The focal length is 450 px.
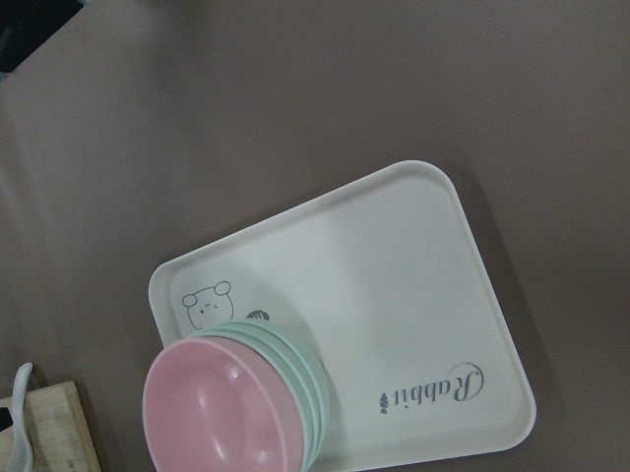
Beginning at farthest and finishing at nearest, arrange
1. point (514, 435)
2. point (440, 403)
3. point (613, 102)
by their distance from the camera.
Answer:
point (440, 403), point (514, 435), point (613, 102)

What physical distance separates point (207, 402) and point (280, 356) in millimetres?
96

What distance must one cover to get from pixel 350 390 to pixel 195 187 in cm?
23.1

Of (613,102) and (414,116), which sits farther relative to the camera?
(414,116)

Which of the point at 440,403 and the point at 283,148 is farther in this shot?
the point at 283,148

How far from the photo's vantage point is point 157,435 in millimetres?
350

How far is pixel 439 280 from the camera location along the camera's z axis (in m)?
0.343

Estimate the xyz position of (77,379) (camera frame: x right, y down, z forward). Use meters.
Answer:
(-0.273, 0.165, 0.519)

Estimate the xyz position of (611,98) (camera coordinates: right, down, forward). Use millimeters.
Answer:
(190, -87, 292)

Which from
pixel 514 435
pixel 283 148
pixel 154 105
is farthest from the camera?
pixel 154 105

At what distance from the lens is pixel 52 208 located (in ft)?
1.679

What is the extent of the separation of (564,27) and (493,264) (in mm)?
165

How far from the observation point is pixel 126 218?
46.8 centimetres

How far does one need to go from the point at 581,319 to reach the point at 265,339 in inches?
8.55

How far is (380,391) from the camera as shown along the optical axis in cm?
36.9

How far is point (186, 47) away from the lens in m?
0.421

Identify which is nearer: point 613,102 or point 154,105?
point 613,102

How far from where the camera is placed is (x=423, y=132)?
341 mm

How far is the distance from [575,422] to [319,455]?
0.205 meters

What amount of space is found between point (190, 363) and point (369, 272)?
15.3 cm

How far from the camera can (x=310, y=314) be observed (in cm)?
38.9

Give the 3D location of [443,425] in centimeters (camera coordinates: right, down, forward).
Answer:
(9.8, 14.7, 35.0)

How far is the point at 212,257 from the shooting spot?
0.426 meters
